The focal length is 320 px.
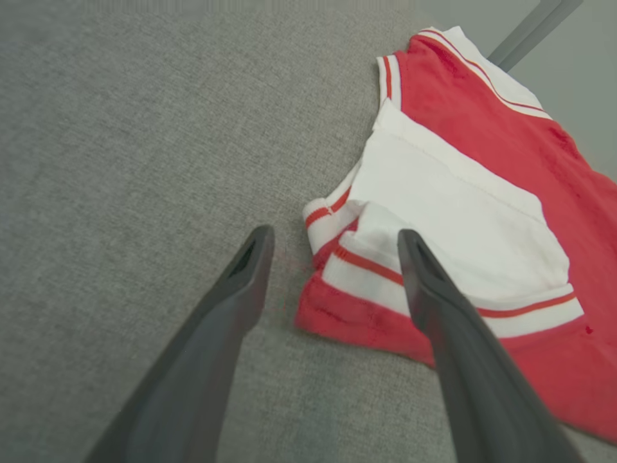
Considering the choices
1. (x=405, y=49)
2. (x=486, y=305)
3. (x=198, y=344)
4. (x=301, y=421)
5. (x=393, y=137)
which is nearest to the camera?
(x=198, y=344)

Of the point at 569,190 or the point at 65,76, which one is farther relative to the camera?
the point at 569,190

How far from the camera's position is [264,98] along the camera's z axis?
148 millimetres

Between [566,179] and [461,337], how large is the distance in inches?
9.89

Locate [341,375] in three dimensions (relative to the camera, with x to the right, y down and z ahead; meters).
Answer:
(0.012, 0.053, 0.117)

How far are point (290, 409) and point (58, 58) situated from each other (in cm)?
15.7

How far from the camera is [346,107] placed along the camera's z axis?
0.168 meters

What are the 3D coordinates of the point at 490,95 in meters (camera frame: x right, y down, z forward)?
(0.143, -0.107, 0.234)

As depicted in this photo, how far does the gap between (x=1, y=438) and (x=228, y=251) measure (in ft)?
0.252

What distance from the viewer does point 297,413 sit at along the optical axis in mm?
109

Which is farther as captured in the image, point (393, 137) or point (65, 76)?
point (393, 137)

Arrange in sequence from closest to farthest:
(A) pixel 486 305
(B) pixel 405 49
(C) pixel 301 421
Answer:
(C) pixel 301 421 → (A) pixel 486 305 → (B) pixel 405 49

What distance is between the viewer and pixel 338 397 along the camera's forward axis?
11.5 cm

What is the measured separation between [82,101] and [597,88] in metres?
0.872

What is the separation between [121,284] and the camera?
0.101 metres

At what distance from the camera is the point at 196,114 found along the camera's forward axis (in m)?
0.132

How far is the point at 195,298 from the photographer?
0.107 meters

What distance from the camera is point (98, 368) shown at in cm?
9.3

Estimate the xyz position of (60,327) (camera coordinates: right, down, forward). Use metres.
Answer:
(-0.071, 0.028, 0.092)

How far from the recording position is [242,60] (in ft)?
0.503

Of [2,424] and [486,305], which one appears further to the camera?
[486,305]

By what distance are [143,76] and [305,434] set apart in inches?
5.93
